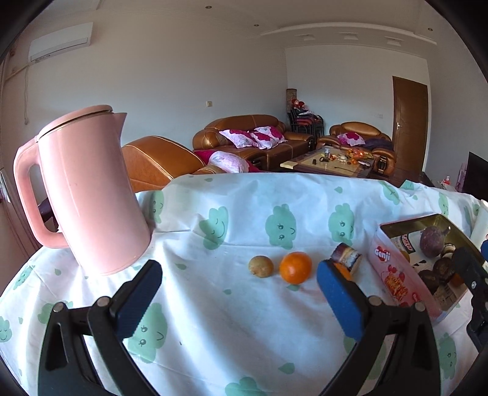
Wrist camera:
Operator: For the small brownish fruit at x=260, y=266 to end up at the pink kettle, does it shift right or left?
Robot: left
Operator: I'm trying to figure out the layout here. Is the small brownish fruit at x=260, y=266 on the left or the right of the purple-and-white fruit at x=348, y=255 in the photo?
Robot: left
Operator: Is the small brownish fruit at x=260, y=266 less than 17 mm wide from edge to edge?
Robot: No.
Operator: In the photo, compared with the pink kettle, is the purple-and-white fruit at x=348, y=255 down or up?
Robot: down
